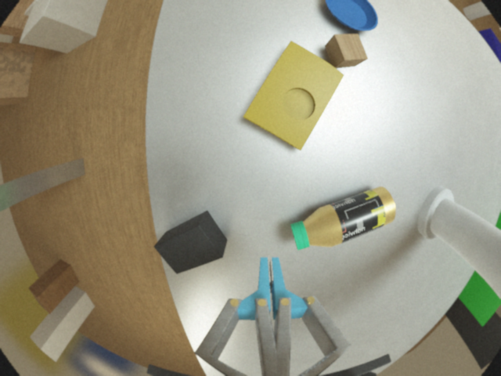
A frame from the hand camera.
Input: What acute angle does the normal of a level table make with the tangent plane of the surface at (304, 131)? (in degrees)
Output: Roughly 90°
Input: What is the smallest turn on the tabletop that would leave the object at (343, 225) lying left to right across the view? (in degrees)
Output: Roughly 18°
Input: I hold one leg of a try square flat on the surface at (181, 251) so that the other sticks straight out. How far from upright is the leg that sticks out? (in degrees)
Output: Roughly 0°
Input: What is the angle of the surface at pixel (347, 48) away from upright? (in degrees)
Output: Roughly 90°
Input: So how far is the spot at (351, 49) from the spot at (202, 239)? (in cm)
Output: Roughly 24.4 cm
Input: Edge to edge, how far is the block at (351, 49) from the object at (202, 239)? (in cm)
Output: Roughly 21.5 cm
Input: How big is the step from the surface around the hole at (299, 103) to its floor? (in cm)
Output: Roughly 0.6 cm
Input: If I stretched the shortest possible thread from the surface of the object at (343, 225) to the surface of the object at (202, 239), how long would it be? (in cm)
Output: Roughly 7.8 cm
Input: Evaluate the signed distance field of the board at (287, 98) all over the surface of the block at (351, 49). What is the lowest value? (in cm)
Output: Roughly 0.6 cm
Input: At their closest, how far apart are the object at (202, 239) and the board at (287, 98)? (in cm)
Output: Roughly 11.0 cm
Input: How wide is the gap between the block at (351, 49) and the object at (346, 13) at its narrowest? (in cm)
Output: Roughly 1.8 cm
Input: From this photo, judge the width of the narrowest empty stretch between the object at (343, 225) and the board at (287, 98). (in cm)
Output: Roughly 6.4 cm
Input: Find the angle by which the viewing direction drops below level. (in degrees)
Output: Roughly 73°
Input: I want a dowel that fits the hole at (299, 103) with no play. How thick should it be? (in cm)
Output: Roughly 3.2 cm
